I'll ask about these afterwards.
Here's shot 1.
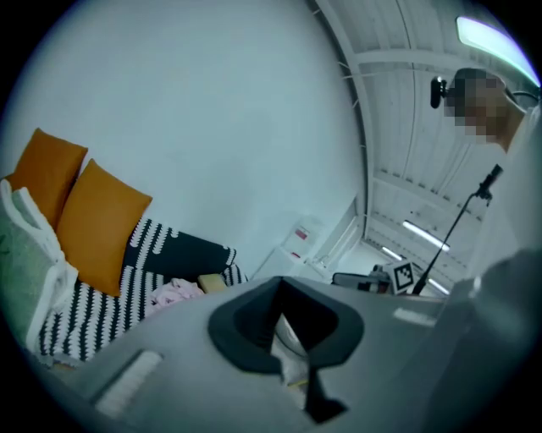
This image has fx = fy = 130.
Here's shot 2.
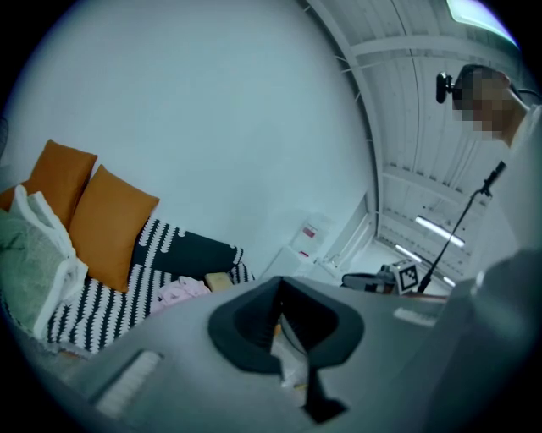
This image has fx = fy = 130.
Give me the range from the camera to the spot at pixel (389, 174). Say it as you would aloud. two hundred five centimetres
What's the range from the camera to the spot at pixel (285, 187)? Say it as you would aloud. one hundred twenty-nine centimetres
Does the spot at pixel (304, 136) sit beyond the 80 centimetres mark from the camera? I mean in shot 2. yes
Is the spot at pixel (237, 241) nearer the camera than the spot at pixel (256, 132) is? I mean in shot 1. no
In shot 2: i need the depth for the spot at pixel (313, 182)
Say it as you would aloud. one hundred fifty centimetres
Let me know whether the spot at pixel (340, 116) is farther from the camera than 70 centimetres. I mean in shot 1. yes
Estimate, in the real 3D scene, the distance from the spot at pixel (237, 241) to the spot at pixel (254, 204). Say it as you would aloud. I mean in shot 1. forty-one centimetres
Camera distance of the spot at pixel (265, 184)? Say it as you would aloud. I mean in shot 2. one hundred fifteen centimetres
